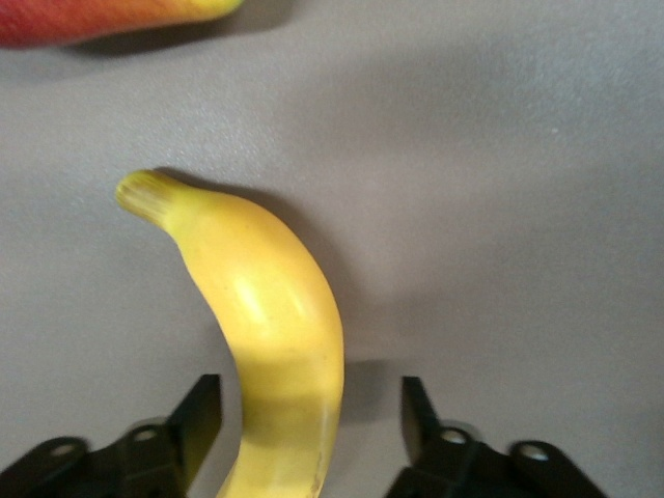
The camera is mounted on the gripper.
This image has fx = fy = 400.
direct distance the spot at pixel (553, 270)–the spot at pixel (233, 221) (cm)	11.7
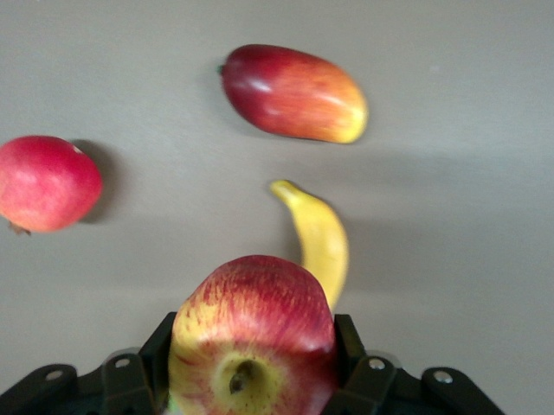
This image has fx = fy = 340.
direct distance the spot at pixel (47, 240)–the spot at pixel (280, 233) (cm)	22.8
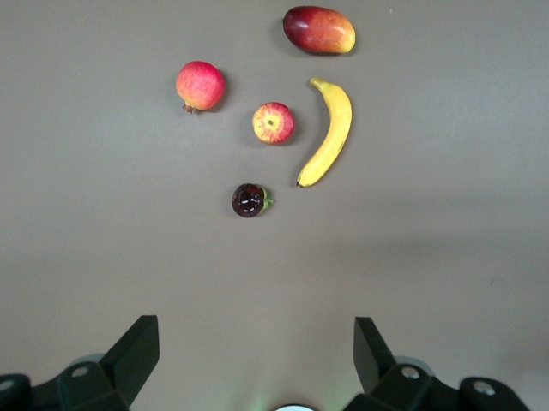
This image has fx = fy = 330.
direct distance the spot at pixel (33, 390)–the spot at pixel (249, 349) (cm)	62.7
